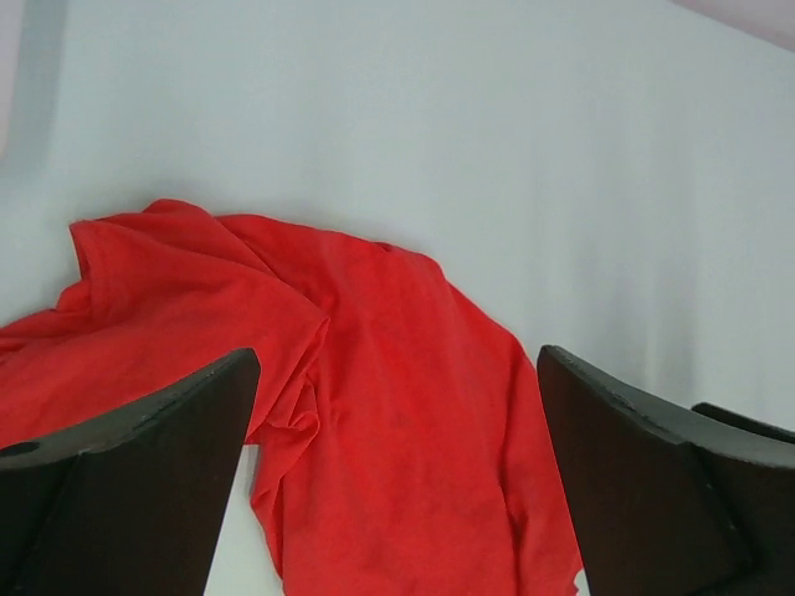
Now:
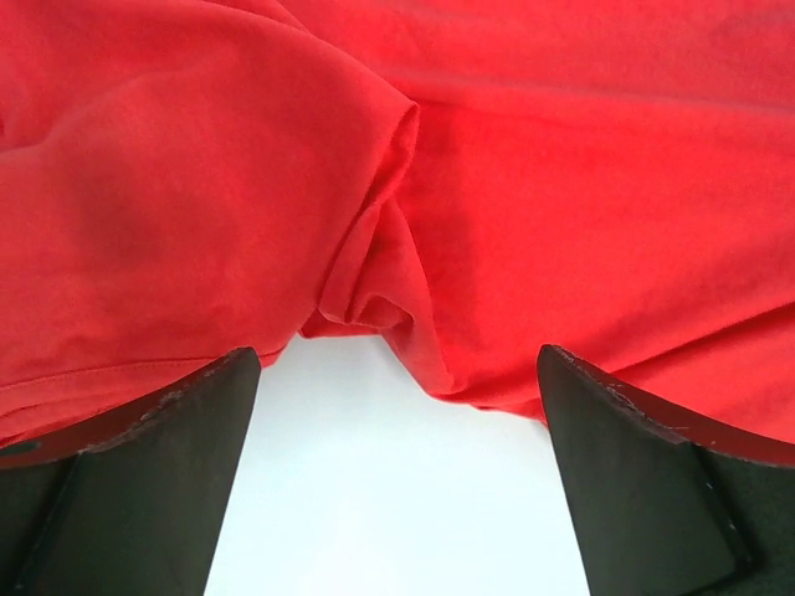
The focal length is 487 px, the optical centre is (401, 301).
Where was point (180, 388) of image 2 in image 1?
on the gripper
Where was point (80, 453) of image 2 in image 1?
on the gripper
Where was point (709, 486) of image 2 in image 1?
on the gripper
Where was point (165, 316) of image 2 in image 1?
hidden
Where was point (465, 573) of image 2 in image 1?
out of view
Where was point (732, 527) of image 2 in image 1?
on the gripper
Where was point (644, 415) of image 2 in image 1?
on the gripper
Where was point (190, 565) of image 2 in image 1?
on the gripper
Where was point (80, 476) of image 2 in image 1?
on the gripper
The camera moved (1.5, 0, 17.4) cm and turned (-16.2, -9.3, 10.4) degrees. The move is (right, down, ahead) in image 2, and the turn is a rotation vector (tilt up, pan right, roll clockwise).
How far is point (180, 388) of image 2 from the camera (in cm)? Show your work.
Match in image 1: it moves with the camera, so can't triangulate
Estimated depth ≈ 10.8 cm
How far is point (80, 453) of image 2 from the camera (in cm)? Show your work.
Match in image 1: it moves with the camera, so can't triangulate
Estimated depth ≈ 7.0 cm
